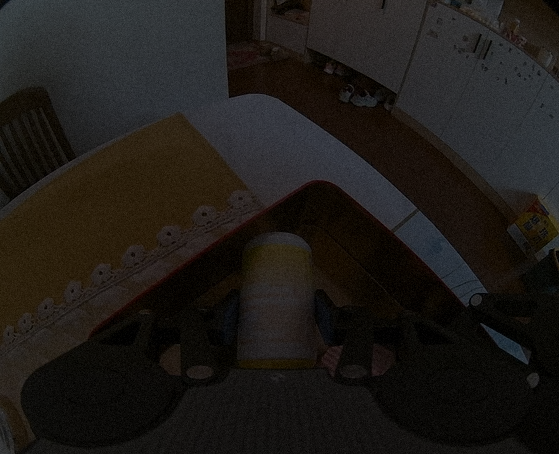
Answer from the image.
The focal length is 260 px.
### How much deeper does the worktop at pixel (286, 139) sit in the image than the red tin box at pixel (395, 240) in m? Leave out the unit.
0.141

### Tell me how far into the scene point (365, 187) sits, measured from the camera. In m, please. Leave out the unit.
0.258

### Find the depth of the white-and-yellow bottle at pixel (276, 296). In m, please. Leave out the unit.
0.123

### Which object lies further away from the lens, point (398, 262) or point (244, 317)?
point (398, 262)

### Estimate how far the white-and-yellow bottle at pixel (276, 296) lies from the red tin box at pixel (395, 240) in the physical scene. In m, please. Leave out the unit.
0.079

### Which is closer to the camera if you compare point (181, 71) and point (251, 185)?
point (251, 185)

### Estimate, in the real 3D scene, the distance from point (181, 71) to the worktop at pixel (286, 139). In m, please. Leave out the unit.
0.850

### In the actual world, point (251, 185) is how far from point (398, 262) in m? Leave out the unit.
0.151

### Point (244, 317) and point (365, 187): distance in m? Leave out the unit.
0.194

